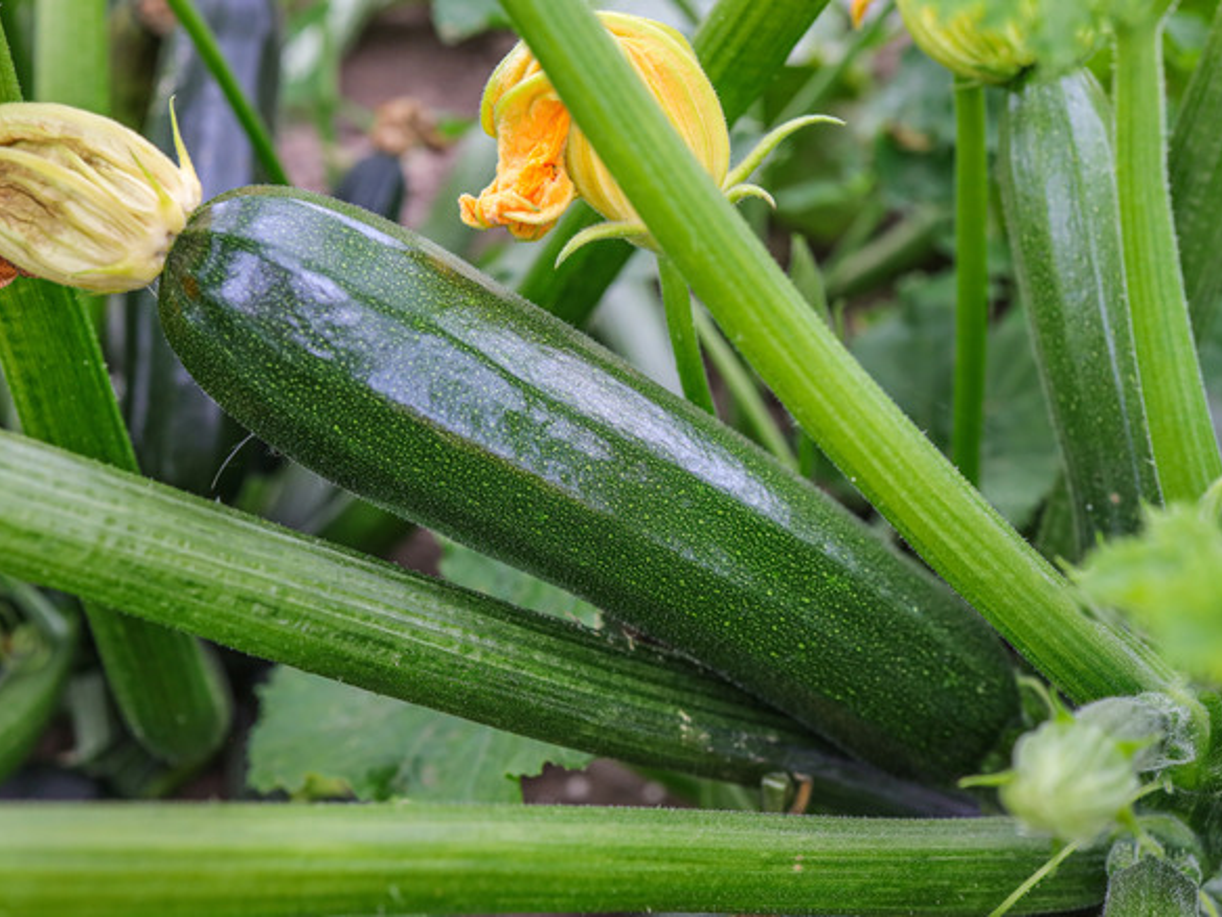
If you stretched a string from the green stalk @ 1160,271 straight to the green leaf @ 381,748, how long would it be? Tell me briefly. roughly 241 millimeters
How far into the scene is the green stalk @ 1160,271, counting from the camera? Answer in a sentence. I'd say 487 millimeters.
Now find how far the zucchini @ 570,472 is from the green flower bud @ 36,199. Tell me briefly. Best guess: 126 millimeters.
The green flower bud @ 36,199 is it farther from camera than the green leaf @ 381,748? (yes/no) no
